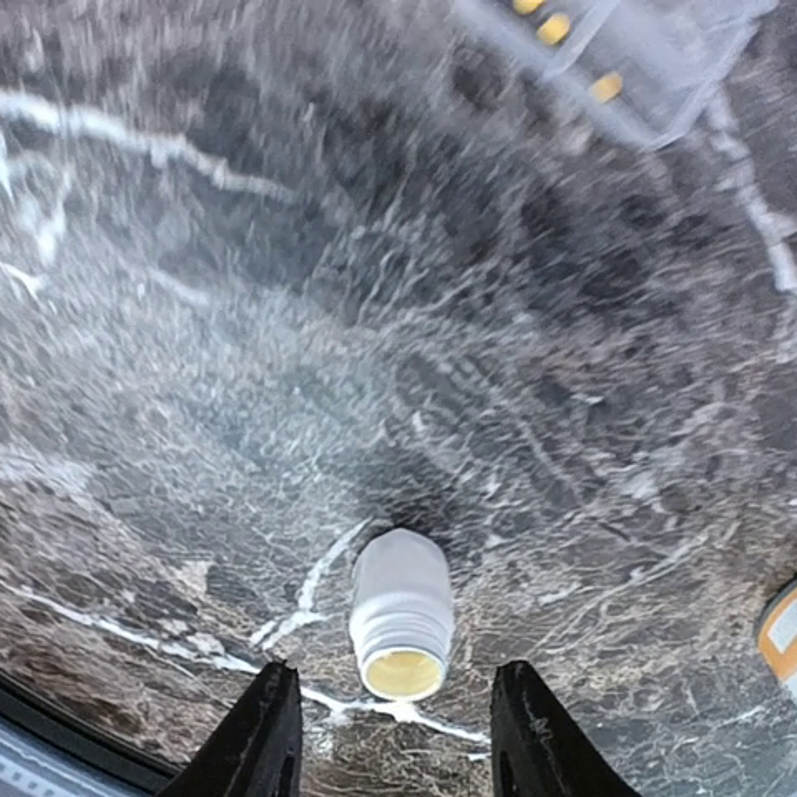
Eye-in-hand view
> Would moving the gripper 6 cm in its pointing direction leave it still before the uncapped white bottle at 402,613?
No.
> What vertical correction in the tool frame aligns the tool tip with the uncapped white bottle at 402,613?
Down by 2.3 cm.
